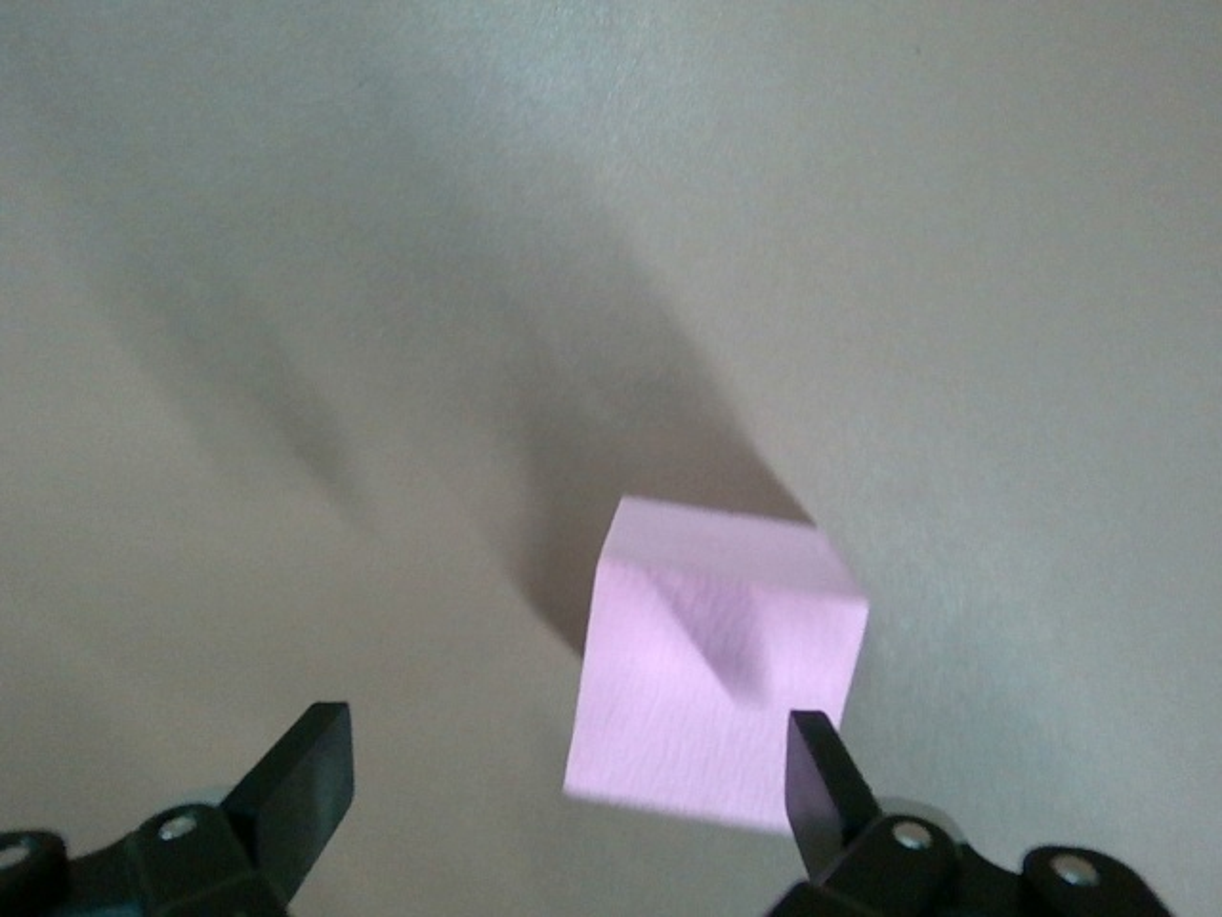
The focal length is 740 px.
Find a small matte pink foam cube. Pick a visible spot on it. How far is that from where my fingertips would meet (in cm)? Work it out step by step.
Where the fingertips would meet: at (570, 746), depth: about 16.4 cm
Small matte pink foam cube: at (728, 616), depth: about 16.4 cm
Ahead = object depth - fingertip depth = 16.4 - 16.4 = 0.0 cm
Right of the fingertips: about 3.5 cm
Down from the fingertips: about -2.9 cm
Distance = sqrt(ahead^2 + right^2 + down^2) = sqrt(0.0^2 + 3.5^2 + (-2.9)^2) = 4.5 cm
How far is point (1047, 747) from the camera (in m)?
0.23
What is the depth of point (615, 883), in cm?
25.0
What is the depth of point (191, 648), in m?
0.25
